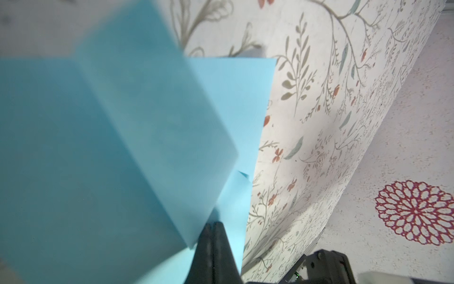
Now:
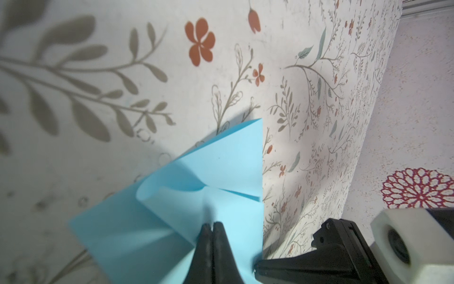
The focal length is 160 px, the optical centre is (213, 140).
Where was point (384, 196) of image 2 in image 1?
[378, 204]
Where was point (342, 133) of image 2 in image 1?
[353, 129]
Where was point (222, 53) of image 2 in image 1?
out of view
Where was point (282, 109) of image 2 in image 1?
[292, 68]
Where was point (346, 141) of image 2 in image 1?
[353, 140]
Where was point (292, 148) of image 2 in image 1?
[295, 128]
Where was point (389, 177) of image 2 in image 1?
[386, 187]
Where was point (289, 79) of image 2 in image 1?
[310, 22]
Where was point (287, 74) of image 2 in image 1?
[309, 12]
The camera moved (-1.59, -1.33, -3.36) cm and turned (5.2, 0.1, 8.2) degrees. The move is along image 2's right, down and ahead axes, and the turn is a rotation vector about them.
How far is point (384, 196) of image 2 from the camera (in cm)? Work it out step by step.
Match in image 1: (378, 204)
Lens distortion: small
With the camera's turn undone = (378, 204) rotated by (-5.2, -0.1, -8.2) degrees = (392, 196)
Parallax in x = 392 - 384 = 8 px, too small to triangulate
Depth by eye ~ 55.6 cm
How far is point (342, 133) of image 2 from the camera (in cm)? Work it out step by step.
Match in image 1: (353, 129)
Lens distortion: small
With the camera's turn undone = (353, 129) rotated by (-5.2, -0.1, -8.2) degrees = (349, 124)
Parallax in y = 124 - 133 = -9 px, too small to triangulate
Depth by eye ~ 29.7 cm
